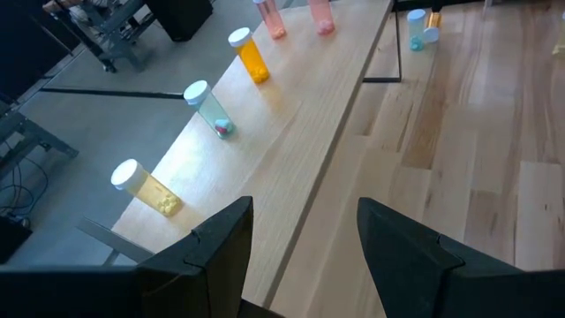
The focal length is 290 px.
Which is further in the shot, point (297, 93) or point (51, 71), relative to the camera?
point (51, 71)

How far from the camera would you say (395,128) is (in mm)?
417

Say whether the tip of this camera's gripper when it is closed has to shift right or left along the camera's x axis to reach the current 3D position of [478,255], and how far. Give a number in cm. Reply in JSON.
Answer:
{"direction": "right", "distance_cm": 3.4}

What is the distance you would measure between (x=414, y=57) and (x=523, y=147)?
9.08 inches

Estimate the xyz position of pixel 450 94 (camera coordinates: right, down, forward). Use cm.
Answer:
(24.4, -9.9, 41.7)

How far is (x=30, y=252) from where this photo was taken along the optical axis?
6.464ft

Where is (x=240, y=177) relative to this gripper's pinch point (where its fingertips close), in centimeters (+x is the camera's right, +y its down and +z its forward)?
(-5.1, -0.4, 15.8)

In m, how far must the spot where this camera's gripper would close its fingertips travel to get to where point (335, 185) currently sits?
0.295

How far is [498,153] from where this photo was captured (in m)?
0.340

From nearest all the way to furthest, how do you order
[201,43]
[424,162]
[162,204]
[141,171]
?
[141,171] < [162,204] < [424,162] < [201,43]

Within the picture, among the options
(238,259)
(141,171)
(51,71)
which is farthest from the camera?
(51,71)

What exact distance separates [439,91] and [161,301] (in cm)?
47.8

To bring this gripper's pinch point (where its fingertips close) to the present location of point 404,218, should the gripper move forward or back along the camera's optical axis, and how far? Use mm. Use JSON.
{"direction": "back", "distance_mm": 23}

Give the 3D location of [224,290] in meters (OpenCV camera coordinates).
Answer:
(-0.014, 0.031, 0.069)

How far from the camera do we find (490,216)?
30.4 centimetres

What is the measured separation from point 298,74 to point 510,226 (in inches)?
10.91

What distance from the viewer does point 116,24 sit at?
3.056 metres

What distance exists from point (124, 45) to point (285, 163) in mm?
3689

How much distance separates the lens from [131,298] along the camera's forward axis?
35 millimetres

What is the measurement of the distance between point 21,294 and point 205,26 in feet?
11.967

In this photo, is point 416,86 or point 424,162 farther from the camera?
point 416,86

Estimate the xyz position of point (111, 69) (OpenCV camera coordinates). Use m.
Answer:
(-2.153, -1.147, 3.533)

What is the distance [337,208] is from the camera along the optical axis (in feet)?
1.234

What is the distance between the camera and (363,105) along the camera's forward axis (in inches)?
18.40

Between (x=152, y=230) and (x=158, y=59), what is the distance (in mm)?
3389

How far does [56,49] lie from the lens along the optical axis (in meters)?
3.768

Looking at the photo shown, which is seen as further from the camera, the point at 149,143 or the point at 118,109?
the point at 118,109
